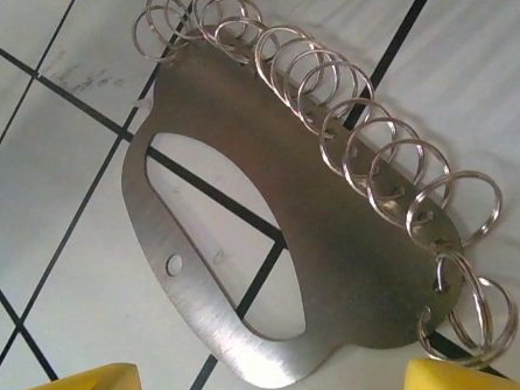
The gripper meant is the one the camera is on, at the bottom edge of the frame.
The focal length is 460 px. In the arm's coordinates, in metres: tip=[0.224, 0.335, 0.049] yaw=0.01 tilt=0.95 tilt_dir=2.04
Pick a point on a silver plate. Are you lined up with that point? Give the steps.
Silver plate: at (364, 277)
Going straight down, the gripper lands at: (346, 384)
Gap right in the image ≈ 0.008 m
Gap up in the image ≈ 0.028 m
Image right, in the arm's axes = (cos(yaw), sin(yaw)) = (cos(0.01), sin(0.01)) = (1.000, 0.010)
Image up, in the arm's axes = (-sin(yaw), cos(yaw)) = (-0.010, 1.000)
Move = gap right · image right + gap up · image up = 0.008 · (1.000, 0.010) + 0.028 · (-0.010, 1.000) = (0.008, 0.028) m
Goal = tip + move = (0.224, 0.335) + (0.008, 0.028) = (0.232, 0.363) m
Length of the move = √(0.008² + 0.028²) = 0.029 m
Lined up (within 0.02 m)? 0.029 ≥ 0.02, so no
